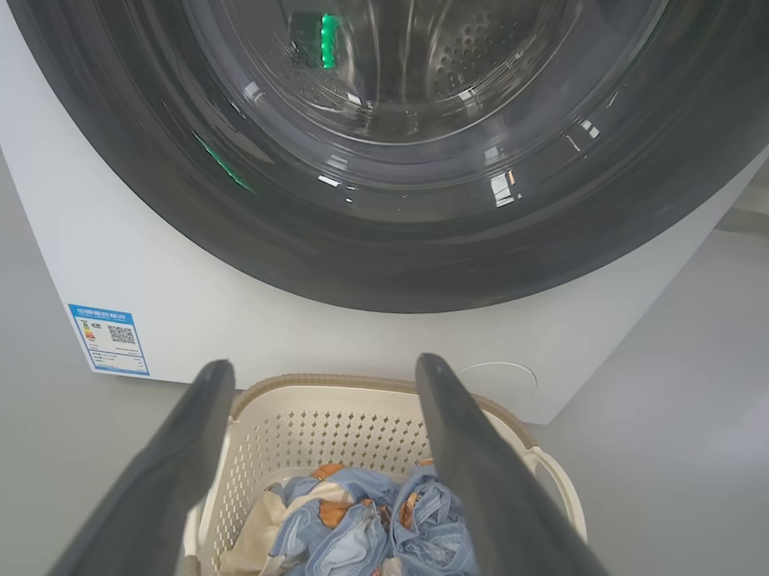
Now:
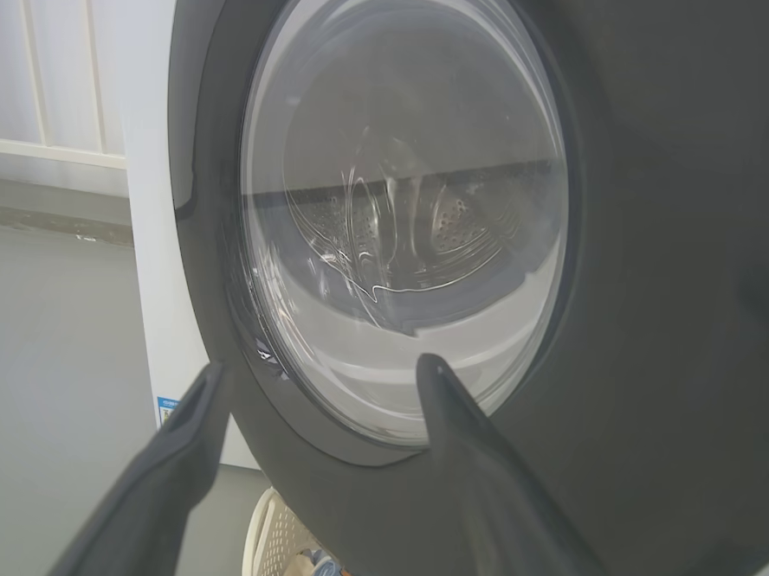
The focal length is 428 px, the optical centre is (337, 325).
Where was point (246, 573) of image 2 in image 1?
[189, 542]
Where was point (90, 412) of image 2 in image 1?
[5, 326]
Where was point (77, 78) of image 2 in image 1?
out of view
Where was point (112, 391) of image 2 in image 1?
[32, 298]
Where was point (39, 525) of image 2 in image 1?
out of view
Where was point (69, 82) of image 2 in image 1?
out of view
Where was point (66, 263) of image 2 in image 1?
out of view
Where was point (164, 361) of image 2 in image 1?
[66, 257]
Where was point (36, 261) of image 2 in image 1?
out of view
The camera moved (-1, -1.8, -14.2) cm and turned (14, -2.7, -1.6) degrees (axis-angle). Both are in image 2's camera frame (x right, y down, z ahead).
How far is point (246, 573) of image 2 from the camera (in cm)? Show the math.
Same point in image 1: (189, 542)
Lens distortion: small
With the camera's turn undone = (189, 542) rotated by (-14, 2.7, 1.6) degrees = (179, 685)
Disparity in y = 685 - 573 = 112 px
Pixels from centre = 685 - 325 = 360 px
Depth = (focal length * move down - pixels from centre * move ahead) / disparity = (428 * (-1.8) - 360 * (-14.2)) / 112 = (-770.4 - (-5112)) / 112 = 4341.6 / 112 = 38.8 cm
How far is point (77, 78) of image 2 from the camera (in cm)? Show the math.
Same point in image 1: out of view, so can't triangulate
Depth ≈ 121.5 cm
